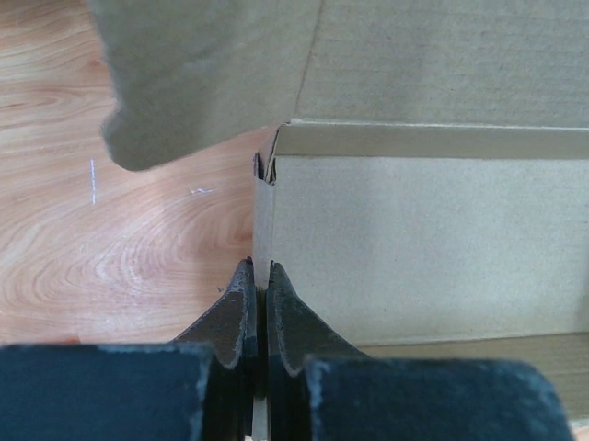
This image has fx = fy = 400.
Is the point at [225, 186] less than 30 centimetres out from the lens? yep
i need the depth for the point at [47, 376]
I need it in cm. 3.1 centimetres
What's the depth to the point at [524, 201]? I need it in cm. 18.2 centimetres
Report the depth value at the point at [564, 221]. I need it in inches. 7.4 inches
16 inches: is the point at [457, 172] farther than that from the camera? nope
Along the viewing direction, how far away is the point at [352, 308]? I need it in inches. 7.1 inches
